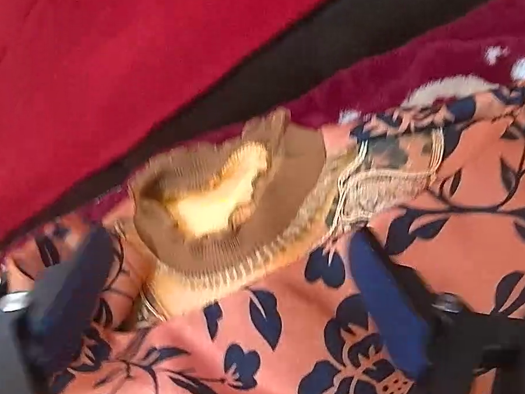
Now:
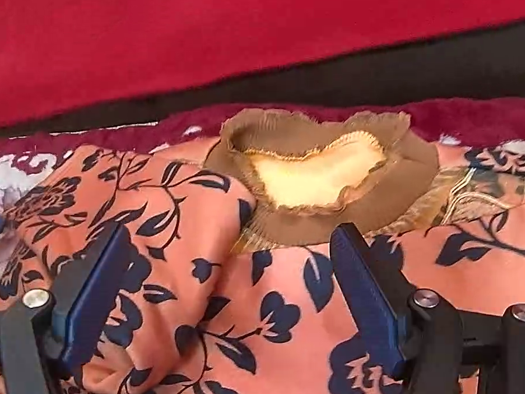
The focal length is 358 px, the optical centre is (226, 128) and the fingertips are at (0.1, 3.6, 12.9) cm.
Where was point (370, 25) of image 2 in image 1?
[255, 25]
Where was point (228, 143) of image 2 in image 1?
[139, 197]
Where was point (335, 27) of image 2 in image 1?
[223, 37]
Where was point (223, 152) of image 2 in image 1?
[140, 206]
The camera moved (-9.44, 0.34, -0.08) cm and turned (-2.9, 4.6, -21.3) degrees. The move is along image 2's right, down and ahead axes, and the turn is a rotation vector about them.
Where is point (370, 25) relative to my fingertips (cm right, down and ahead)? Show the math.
In image 1: (255, 25)
Lens distortion: too large to triangulate
Estimated depth: about 31.6 cm
Right of the camera: about 13.9 cm
Down from the camera: about -9.9 cm
From the fingertips = (right, down, depth) - fingertips = (13.9, -9.9, 31.6) - (0.1, 3.6, 12.9) = (13.8, -13.5, 18.7) cm
Between the fingers? no
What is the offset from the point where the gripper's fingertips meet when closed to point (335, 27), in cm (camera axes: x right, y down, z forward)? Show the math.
In image 1: (223, 37)
Lens distortion: small
Corrected for the turn = (223, 37) rotated by (2.9, -4.6, 21.3) degrees = (232, 18)
Shift in x = 232 - 335 = -103 px
Pixels from centre = 232 - 226 = 6 px
Depth = (focal length * move right - pixels from centre * move ahead) / shift = (358 * (-9.44) - 6 * (-0.08)) / (-103) = (-3379.52 - (-0.48)) / (-103) = -3379.04 / (-103) = 32.8 cm
Right of the camera: about 10.6 cm
Down from the camera: about -9.8 cm
From the fingertips = (right, down, depth) - fingertips = (10.6, -9.8, 32.8) - (0.1, 3.6, 12.9) = (10.5, -13.4, 19.9) cm
Between the fingers? no
